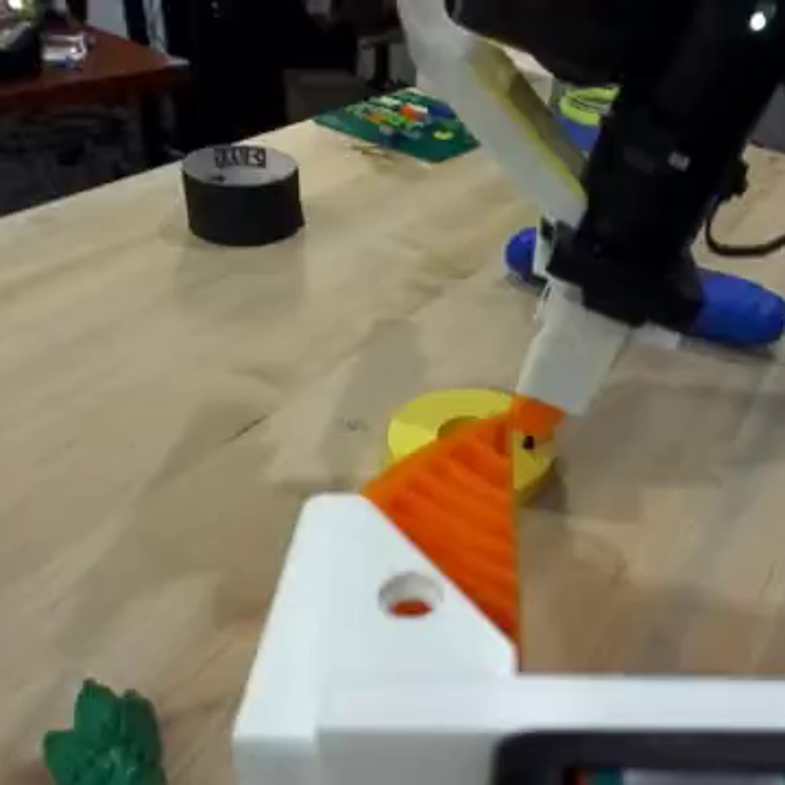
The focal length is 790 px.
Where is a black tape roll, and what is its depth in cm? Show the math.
Position in the image: (240, 177)
Edge pixels: (186, 196), (299, 196)
Span in the image = 299 - 186 = 113 px
True span: about 8.1 cm
Distance = focal length * true span / span in the image = 790 * 8.1 / 113 = 56.6 cm
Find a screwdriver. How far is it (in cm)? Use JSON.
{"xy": [744, 319], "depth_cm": 53.5}
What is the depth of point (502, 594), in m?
0.146
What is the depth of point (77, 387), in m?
0.446
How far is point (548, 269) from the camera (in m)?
0.320
